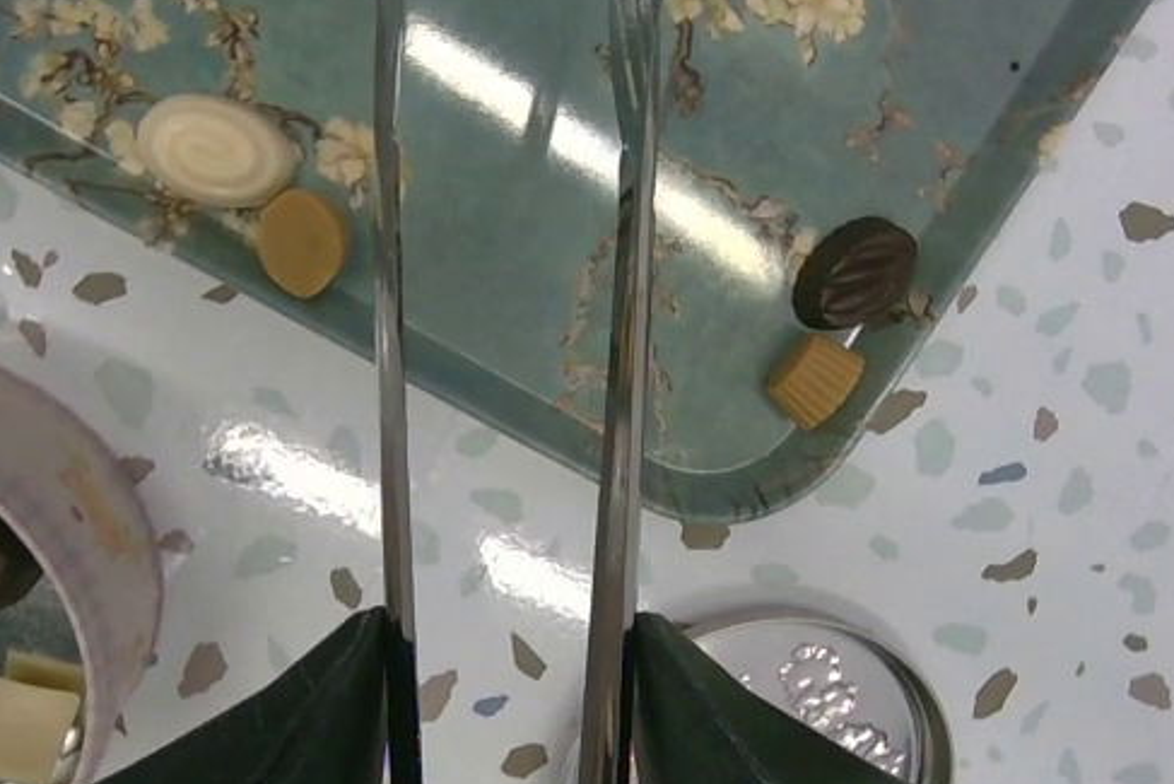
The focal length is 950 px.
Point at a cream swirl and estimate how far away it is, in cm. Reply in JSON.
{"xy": [218, 150], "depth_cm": 23.0}
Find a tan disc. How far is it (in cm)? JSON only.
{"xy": [304, 242], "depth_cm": 23.7}
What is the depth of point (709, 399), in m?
0.280
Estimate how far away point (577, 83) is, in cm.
24.7
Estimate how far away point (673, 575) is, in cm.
30.1
